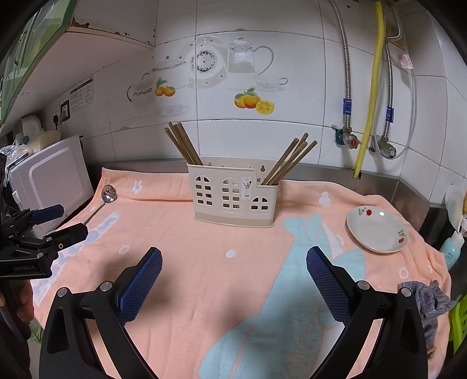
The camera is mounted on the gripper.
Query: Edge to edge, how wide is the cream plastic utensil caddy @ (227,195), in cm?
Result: 18.7
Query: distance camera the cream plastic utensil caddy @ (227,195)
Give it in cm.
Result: 37.9
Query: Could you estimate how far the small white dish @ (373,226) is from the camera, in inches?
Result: 14.3
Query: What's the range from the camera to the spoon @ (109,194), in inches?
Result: 20.0
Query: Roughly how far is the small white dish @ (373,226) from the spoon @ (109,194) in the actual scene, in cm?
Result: 80.8
